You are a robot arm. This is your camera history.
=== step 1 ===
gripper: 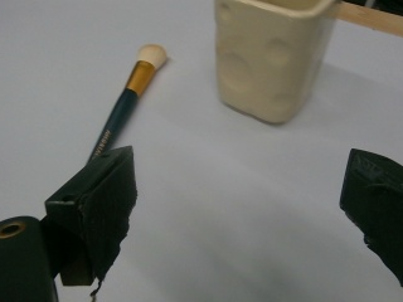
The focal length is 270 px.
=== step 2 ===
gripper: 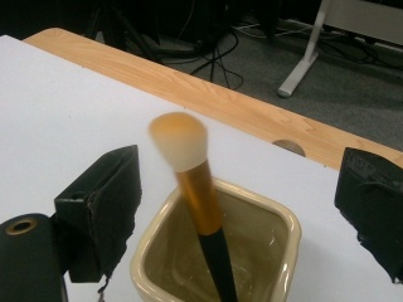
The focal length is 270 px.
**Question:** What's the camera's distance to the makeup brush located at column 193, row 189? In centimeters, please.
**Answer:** Approx. 15.7 centimeters

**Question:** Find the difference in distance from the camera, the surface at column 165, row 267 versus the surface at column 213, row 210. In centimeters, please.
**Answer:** Approx. 3.5 centimeters

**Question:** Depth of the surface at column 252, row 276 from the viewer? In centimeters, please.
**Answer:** Approx. 23.2 centimeters

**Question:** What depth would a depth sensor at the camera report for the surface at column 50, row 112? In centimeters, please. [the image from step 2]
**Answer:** Approx. 37.9 centimeters

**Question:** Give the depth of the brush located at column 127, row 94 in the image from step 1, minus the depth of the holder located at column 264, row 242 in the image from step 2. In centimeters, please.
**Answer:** 7.1 centimeters

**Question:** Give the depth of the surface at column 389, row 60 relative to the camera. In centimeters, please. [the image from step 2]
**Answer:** Approx. 166.5 centimeters

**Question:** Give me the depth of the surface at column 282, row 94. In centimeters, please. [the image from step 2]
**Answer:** Approx. 140.2 centimeters

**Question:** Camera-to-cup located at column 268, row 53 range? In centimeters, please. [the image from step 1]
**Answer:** Approx. 19.5 centimeters

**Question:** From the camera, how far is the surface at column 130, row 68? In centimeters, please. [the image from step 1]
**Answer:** Approx. 32.4 centimeters

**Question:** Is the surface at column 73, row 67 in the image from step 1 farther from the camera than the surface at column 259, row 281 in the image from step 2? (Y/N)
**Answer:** Y

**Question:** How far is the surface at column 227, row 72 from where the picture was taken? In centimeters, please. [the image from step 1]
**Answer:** Approx. 23.3 centimeters

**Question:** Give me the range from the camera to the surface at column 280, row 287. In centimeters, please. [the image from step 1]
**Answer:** Approx. 17.5 centimeters

